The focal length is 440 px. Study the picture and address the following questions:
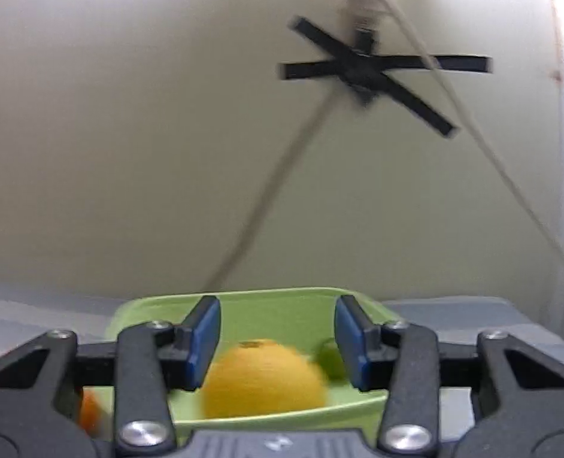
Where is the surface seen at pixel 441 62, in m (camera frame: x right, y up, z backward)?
(0.172, 0.176, -0.434)

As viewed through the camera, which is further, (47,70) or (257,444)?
(47,70)

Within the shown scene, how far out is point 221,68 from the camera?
0.45 m

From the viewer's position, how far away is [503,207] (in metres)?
0.46

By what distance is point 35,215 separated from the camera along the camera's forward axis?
48.4 cm

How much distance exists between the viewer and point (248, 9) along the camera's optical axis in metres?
0.43

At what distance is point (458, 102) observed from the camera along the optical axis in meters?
0.44

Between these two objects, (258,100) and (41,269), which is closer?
(258,100)

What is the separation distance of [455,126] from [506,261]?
16.9 cm

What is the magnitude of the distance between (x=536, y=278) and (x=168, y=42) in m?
0.51

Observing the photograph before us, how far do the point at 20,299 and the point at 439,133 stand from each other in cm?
50.1

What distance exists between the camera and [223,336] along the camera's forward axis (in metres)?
0.33

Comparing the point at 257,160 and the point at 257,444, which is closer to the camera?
the point at 257,444

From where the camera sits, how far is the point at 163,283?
0.49 metres

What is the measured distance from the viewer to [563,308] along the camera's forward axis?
44.4 cm

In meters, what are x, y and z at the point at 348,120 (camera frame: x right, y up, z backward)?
(0.069, 0.112, -0.453)

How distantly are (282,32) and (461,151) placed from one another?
0.23m

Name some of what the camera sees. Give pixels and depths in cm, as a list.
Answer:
- cream painted wall [75,85]: 45.4 cm
